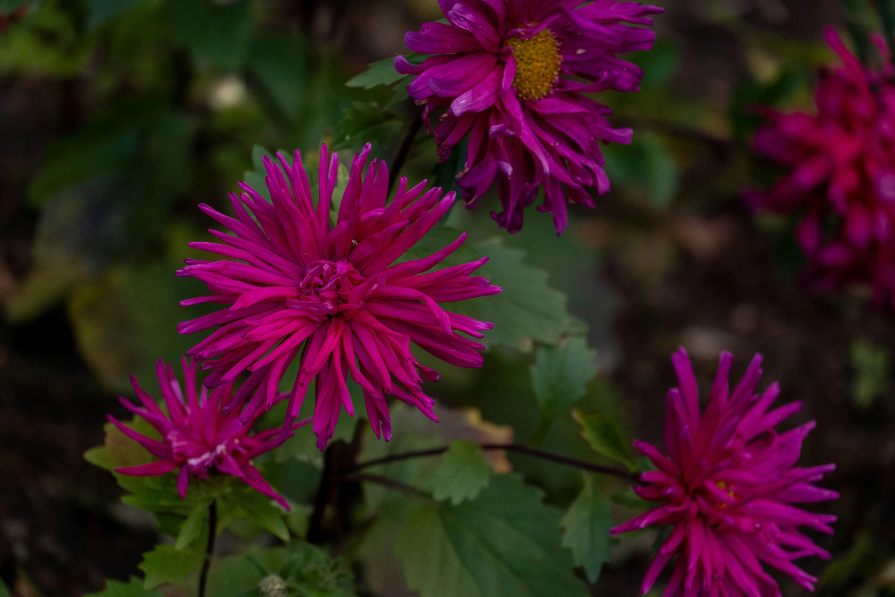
Estimate the distance between the camera and the green leaf at (588, 529). Use a full sentence. -> The camera is separated from the green leaf at (588, 529) by 27.8 centimetres.
Estimate the distance between the camera and the thin branch stem at (510, 449). Use a full sentence. -> The camera is separated from the thin branch stem at (510, 449) by 29.3 centimetres.
Estimate the distance between the camera and the serrated green leaf at (517, 297). Use a full sentence. -> The camera is separated from the serrated green leaf at (517, 297) by 29.8 centimetres.
Give the true size of the green leaf at (588, 529) along its longest axis. Use a full sentence. -> At full length, the green leaf at (588, 529) measures close to 3.1 centimetres.
How long is the thin branch stem at (510, 449) in actual size? Use a full sentence. -> A ruler laid along the thin branch stem at (510, 449) would read about 8.2 centimetres.
